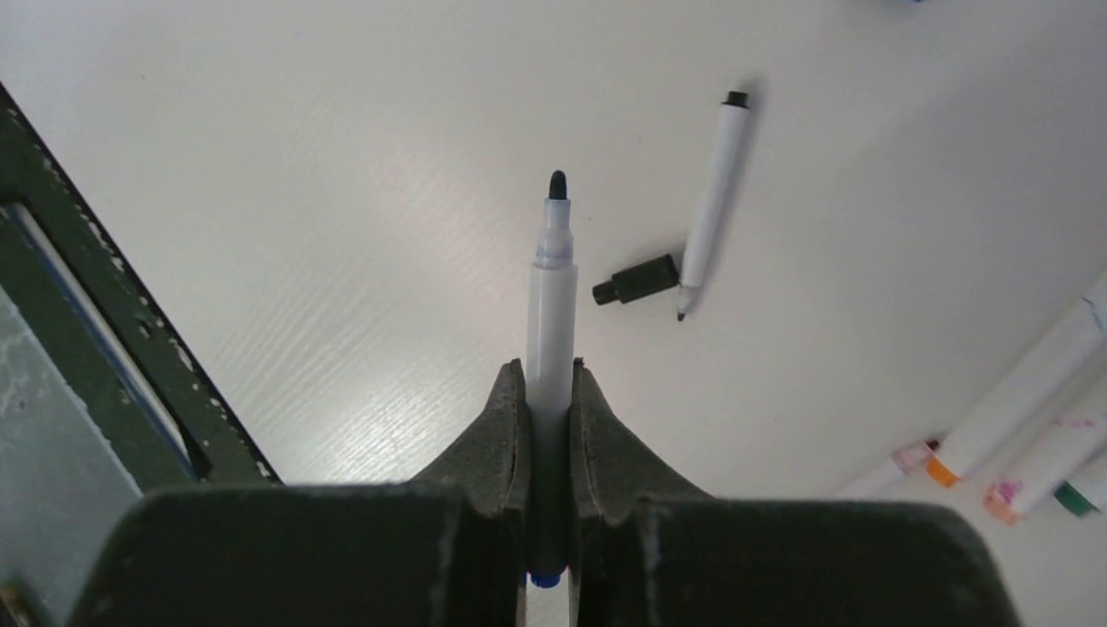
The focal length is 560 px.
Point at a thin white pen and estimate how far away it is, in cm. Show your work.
Pixel: (731, 111)
Edge pixels: (681, 321), (739, 92)
Apparent span = √((739 − 681)² + (321 − 92)²) = 236 px
True span ≈ 8.6 cm
Distance from the camera = focal length × true span / apparent span = 560 × 8.6 / 236 = 20.4 cm
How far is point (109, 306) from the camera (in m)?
0.371
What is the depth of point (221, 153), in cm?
30.5
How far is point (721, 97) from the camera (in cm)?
20.5
